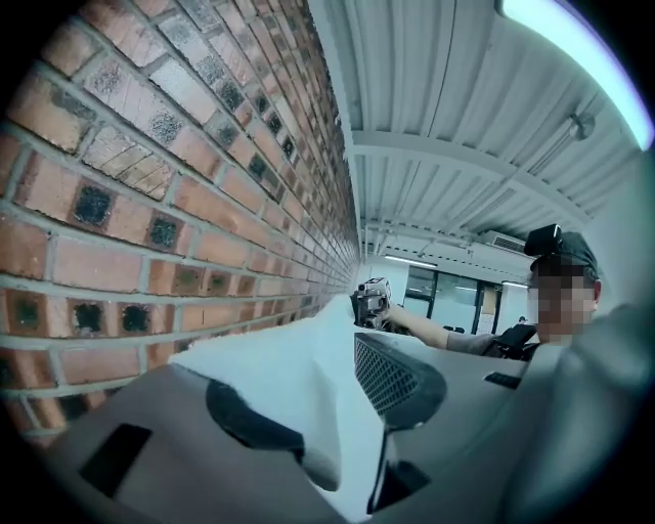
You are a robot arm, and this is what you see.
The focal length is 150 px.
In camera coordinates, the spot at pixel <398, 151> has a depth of 1008 mm.
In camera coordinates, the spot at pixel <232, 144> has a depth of 202 mm.
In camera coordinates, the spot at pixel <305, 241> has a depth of 574 mm.
